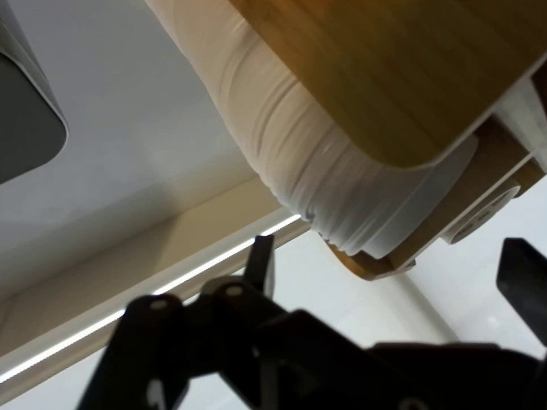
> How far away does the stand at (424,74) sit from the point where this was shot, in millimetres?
137 mm.
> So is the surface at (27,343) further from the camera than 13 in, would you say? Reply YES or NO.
YES.
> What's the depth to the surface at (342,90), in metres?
0.156 m.
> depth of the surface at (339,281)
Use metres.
0.943 m.
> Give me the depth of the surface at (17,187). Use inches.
25.4 in.
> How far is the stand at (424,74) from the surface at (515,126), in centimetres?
4.8 cm.
